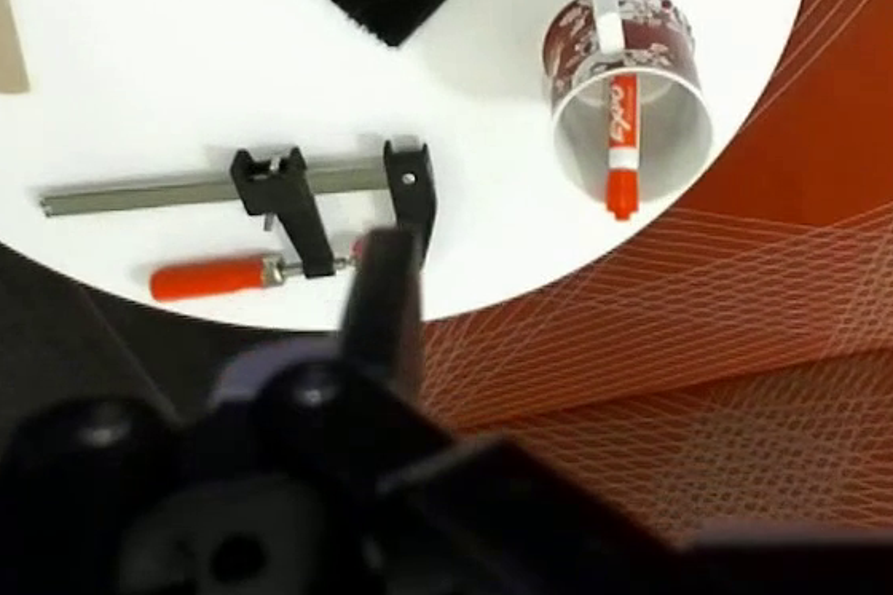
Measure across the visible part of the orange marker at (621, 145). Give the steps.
True size ≈ 7.4 cm
Edge pixels: (621, 74), (621, 219)
Size in pixels = 219 - 74 = 145 px
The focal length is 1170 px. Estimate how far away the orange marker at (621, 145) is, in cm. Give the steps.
Depth = focal length · true size / size in pixels = 1170 · 7.4 / 145 = 59.7 cm
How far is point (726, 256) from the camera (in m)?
1.20
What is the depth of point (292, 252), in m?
0.79
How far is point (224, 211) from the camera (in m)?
0.77
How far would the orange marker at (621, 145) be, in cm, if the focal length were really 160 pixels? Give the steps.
Depth = focal length · true size / size in pixels = 160 · 7.4 / 145 = 8.2 cm
